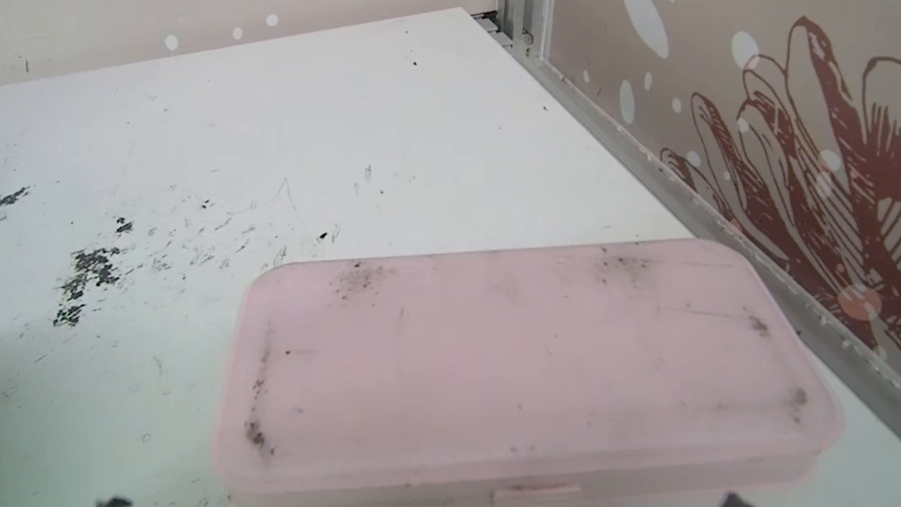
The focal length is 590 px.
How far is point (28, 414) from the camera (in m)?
0.225
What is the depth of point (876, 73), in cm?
25.4
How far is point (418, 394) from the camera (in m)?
0.194
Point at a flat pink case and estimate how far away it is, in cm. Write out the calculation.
Position in the image: (523, 372)
Edge pixels: (224, 399), (809, 353)
Size in the image = √((809 − 224)² + (399 − 353)²) = 587 px
Actual size ≈ 19.9 cm
Distance from the camera = focal length × actual size / size in the image = 590 × 19.9 / 587 = 20.0 cm
